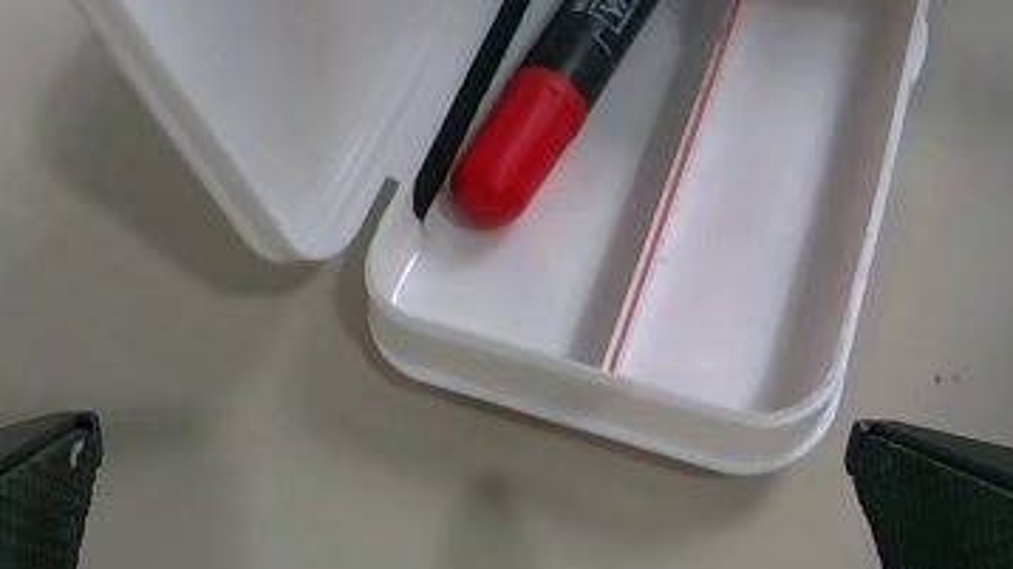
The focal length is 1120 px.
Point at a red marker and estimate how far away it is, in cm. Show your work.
Position in the image: (536, 120)
Opposite edges: (562, 8), (627, 52)
Size in the image = sqrt((627 - 562)^2 + (52 - 8)^2) = 78 px
True size: about 1.7 cm
Distance from the camera = focal length * true size / size in the image = 1120 * 1.7 / 78 = 24.4 cm
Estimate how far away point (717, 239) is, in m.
0.221
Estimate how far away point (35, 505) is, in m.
0.087
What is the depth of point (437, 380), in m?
0.203
